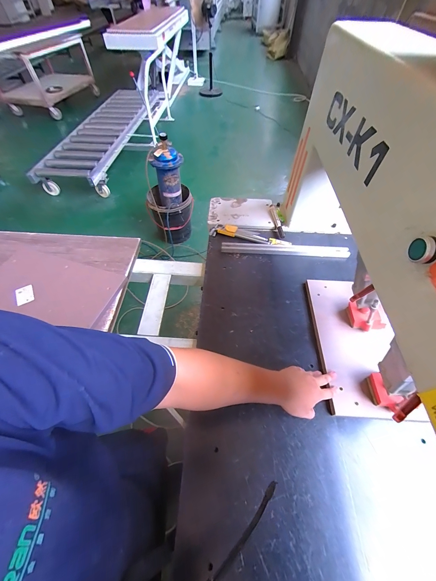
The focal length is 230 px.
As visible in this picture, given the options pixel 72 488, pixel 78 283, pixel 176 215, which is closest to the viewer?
pixel 72 488

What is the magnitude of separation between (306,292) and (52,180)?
2.41 m

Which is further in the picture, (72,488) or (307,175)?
(307,175)

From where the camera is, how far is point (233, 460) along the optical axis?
0.45 m

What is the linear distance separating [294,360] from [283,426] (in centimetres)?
15.0

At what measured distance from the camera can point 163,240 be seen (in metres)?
1.91

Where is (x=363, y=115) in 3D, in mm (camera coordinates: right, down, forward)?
(245, -294, 385)

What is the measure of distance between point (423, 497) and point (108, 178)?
2.62m

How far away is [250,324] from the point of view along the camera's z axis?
623 mm

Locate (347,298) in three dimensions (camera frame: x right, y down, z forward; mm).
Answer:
(362, 22, 642)

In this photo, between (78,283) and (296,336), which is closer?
(296,336)

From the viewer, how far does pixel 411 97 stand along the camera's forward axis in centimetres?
29.2

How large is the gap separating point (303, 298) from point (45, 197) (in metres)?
2.68

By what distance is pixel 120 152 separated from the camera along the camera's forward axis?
2374 mm

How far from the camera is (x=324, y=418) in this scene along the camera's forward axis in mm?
495

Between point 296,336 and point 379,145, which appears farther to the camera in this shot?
point 296,336

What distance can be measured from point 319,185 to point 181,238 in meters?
1.37

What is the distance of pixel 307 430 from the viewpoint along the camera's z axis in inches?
19.02

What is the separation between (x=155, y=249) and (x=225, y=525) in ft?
5.43

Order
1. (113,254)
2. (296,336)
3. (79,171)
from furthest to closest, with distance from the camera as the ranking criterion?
(79,171)
(113,254)
(296,336)

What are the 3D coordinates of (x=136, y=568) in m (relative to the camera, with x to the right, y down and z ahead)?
(-0.112, 0.382, 0.314)

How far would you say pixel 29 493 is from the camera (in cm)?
17.7

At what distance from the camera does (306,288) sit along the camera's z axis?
0.68m
